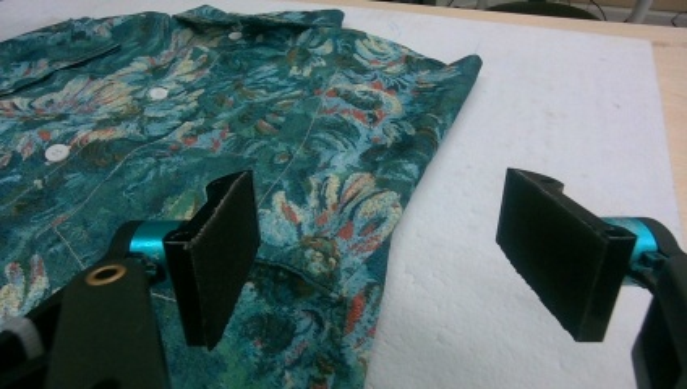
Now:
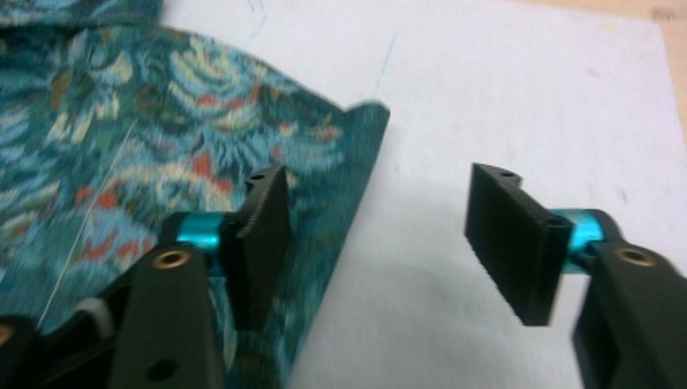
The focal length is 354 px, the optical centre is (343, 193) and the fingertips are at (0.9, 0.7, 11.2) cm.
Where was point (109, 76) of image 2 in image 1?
[319, 51]
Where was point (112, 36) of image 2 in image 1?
[325, 31]
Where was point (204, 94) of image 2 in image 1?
[374, 59]
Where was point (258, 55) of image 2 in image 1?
[402, 44]
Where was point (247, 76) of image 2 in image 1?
[398, 52]
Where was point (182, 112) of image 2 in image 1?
[362, 66]
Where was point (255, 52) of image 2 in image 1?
[399, 43]
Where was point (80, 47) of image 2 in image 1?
[305, 37]
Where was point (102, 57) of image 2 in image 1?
[317, 41]
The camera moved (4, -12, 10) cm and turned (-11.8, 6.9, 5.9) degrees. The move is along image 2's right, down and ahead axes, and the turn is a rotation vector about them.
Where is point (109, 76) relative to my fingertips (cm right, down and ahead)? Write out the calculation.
Same point in image 1: (319, 51)
Lens distortion: small
Corrected for the turn = (319, 51) rotated by (11.8, -6.9, -5.9) degrees = (250, -40)
Shift in x = 250 - 109 = 141 px
Pixels from centre = 250 - 343 = -93 px
Depth = (focal length * move right - pixels from centre * move ahead) / shift = (354 * 4 - (-93) * 10) / 141 = (1416 - (-930)) / 141 = 2346 / 141 = 16.6 cm
Right of the camera ~ -11.1 cm
Down from the camera ~ -5.6 cm
From the fingertips = (right, down, depth) - fingertips = (-11.1, -5.6, 16.6) - (0.9, 0.7, 11.2) = (-12.0, -6.3, 5.4) cm
Is that point where the fingertips would close? no
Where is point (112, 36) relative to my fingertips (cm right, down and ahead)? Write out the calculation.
Same point in image 1: (325, 31)
Lens distortion: small
Corrected for the turn = (325, 31) rotated by (11.8, -6.9, -5.9) degrees = (253, -66)
Shift in x = 253 - 112 = 141 px
Pixels from centre = 253 - 343 = -90 px
Depth = (focal length * move right - pixels from centre * move ahead) / shift = (354 * 4 - (-90) * 10) / 141 = (1416 - (-900)) / 141 = 2316 / 141 = 16.4 cm
Right of the camera ~ -10.8 cm
Down from the camera ~ -7.4 cm
From the fingertips = (right, down, depth) - fingertips = (-10.8, -7.4, 16.4) - (0.9, 0.7, 11.2) = (-11.7, -8.1, 5.2) cm
Is that point where the fingertips would close? no
